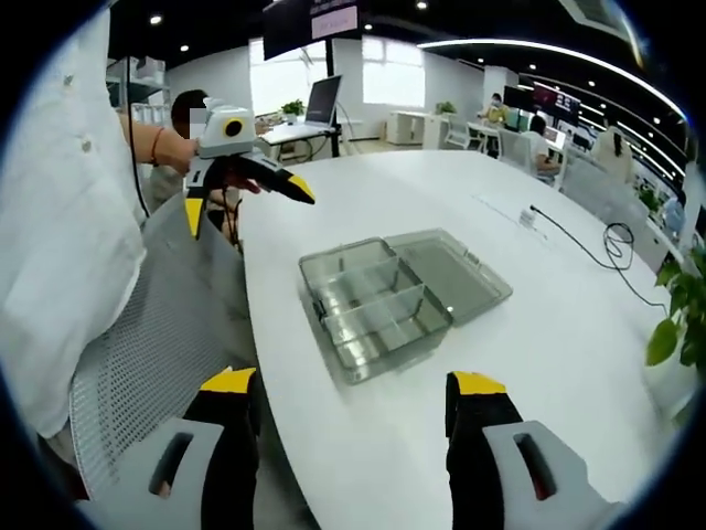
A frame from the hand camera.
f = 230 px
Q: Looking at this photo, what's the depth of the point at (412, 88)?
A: 159.9 in
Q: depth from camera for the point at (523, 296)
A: 11.3 in
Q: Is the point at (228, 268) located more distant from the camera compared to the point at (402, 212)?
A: No
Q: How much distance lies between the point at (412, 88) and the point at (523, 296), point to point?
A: 226.6 in
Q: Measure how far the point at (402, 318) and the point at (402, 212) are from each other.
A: 10.9 in
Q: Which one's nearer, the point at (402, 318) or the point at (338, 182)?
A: The point at (402, 318)
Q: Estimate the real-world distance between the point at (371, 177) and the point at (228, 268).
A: 19.1 in
